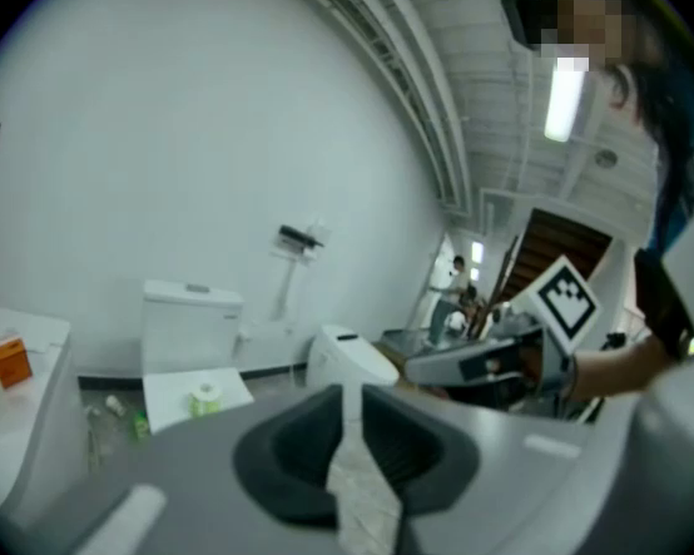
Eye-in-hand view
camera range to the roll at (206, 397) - 0.406 meters.
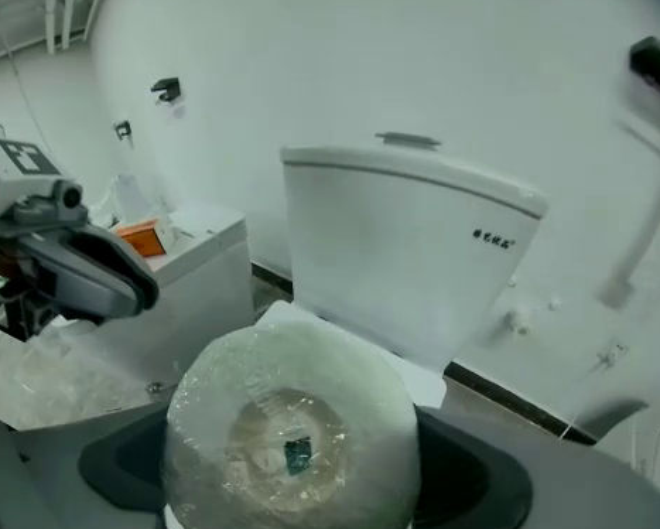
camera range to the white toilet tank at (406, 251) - 0.294 meters.
